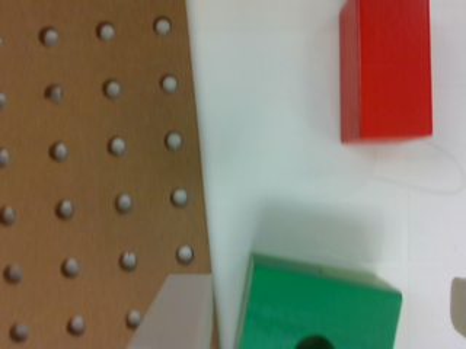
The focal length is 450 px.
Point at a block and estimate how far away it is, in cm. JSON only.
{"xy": [383, 32], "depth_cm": 17.5}
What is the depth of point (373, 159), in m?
0.202
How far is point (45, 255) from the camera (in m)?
0.196
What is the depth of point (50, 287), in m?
0.196
